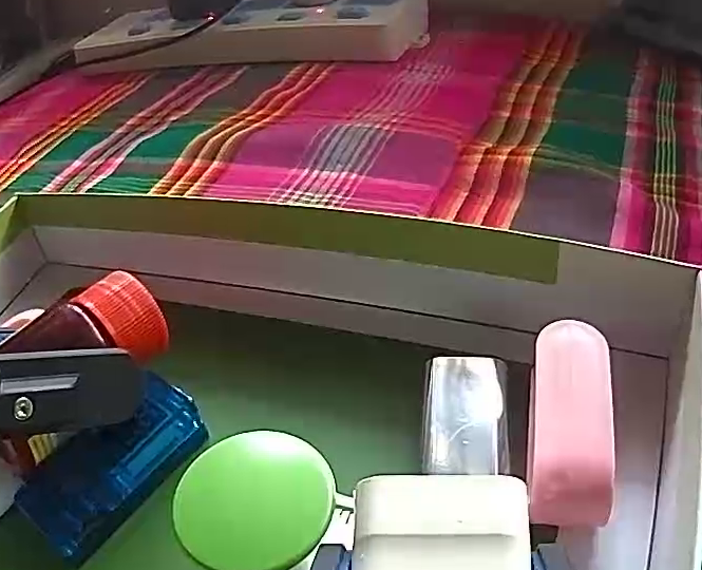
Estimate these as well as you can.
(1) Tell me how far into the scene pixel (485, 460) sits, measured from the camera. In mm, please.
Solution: I'd say 140 mm.
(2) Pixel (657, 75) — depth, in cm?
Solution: 33.8 cm from the camera.
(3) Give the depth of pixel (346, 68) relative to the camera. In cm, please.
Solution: Estimated at 37.2 cm.
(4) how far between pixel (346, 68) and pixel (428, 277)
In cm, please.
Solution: They're about 23.0 cm apart.
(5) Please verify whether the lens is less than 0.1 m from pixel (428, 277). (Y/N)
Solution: N
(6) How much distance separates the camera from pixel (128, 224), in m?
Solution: Somewhere near 0.219 m.
